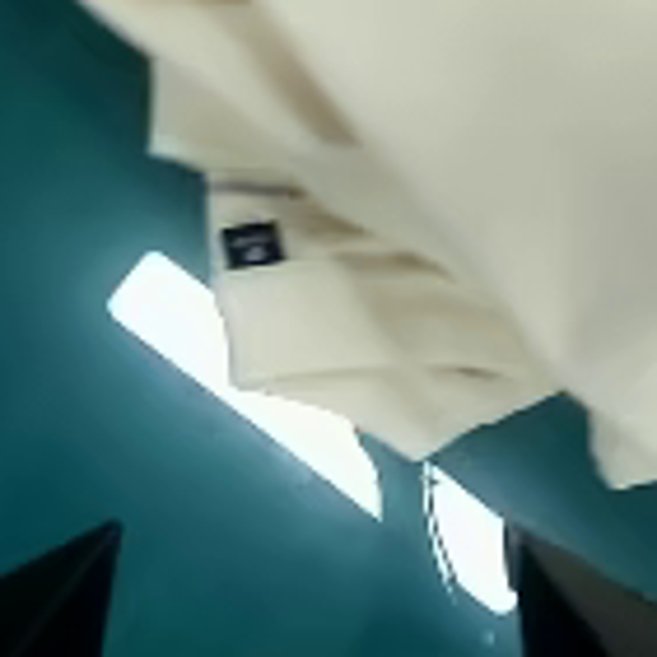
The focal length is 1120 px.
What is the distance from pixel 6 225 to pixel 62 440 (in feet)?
0.209

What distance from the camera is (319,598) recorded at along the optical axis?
1.078 ft

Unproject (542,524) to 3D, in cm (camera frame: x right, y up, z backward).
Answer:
(6.2, -5.6, -32.0)

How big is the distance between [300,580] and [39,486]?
0.269 ft

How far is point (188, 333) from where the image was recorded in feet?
1.048

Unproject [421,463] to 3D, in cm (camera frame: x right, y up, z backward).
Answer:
(2.7, -3.9, -32.0)

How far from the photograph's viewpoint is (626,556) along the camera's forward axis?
32.0cm

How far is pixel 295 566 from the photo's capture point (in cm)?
32.8

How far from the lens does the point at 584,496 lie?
1.043 feet

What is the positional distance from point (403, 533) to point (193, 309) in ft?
0.291

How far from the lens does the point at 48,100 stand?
31.2cm

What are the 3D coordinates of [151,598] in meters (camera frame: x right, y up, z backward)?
(-0.053, -0.081, -0.333)

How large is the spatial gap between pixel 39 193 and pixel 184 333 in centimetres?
5.6

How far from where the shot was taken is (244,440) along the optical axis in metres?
0.323

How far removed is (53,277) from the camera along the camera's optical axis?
0.320m

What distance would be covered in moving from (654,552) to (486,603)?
50 mm

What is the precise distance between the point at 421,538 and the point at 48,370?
0.119m

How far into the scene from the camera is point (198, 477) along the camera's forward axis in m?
0.326
